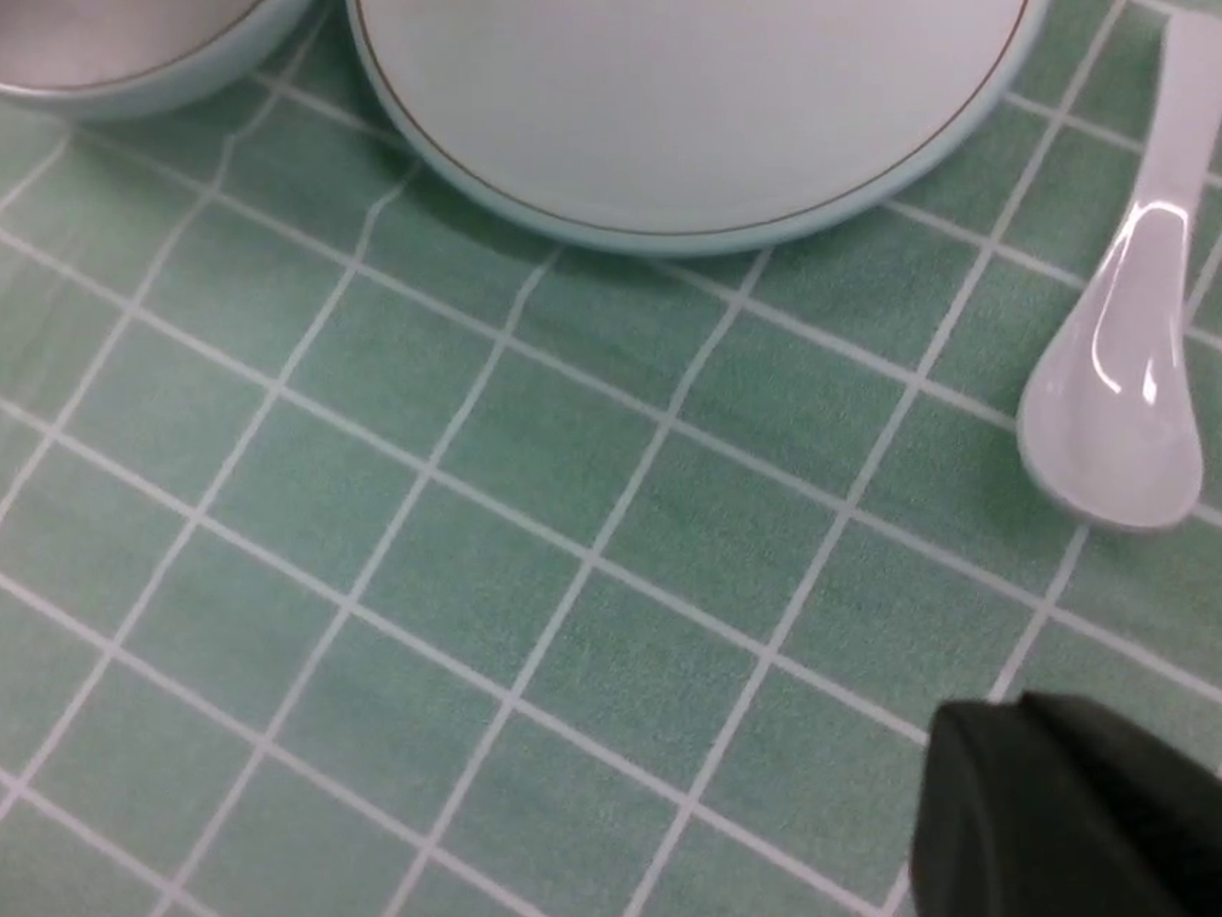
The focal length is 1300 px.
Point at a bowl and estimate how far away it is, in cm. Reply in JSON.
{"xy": [98, 19], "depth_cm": 37.9}
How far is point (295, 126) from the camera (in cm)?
36.3
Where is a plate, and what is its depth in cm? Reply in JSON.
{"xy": [678, 86], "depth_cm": 33.6}
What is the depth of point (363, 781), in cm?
31.0
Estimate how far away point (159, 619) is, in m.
0.33
